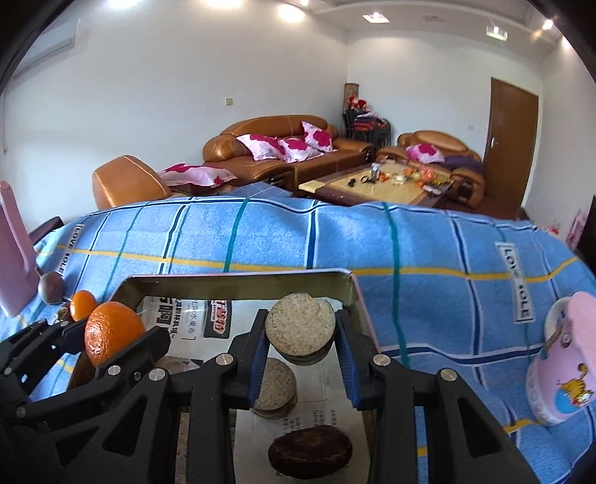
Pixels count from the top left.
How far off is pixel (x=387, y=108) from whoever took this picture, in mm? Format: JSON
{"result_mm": 3276}
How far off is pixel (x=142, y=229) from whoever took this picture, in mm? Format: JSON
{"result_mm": 237}
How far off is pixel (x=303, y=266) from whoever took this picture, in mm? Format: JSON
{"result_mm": 201}
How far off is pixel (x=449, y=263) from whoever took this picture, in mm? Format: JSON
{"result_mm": 178}
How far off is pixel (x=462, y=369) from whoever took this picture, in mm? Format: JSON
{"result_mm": 122}
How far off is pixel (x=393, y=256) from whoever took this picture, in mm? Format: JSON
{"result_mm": 193}
